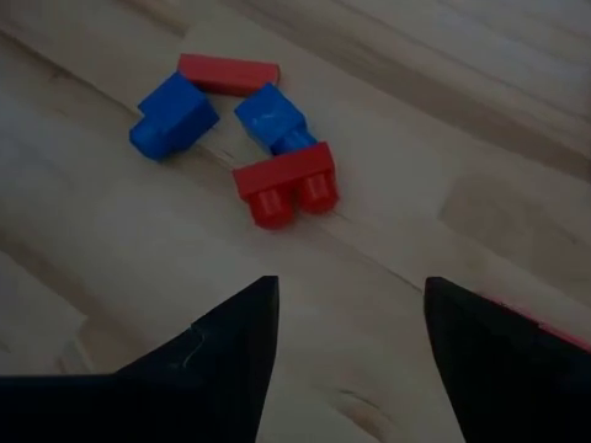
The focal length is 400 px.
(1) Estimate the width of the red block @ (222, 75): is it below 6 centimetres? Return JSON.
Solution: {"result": true}
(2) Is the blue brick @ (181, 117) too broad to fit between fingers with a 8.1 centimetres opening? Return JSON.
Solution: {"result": false}
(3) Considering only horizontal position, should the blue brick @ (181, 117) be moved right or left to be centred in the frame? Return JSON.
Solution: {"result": "right"}
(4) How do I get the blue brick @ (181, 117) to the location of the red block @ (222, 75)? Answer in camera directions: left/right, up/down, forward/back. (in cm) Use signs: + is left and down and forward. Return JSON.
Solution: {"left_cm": -2.2, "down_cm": -3.7, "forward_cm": 2.4}
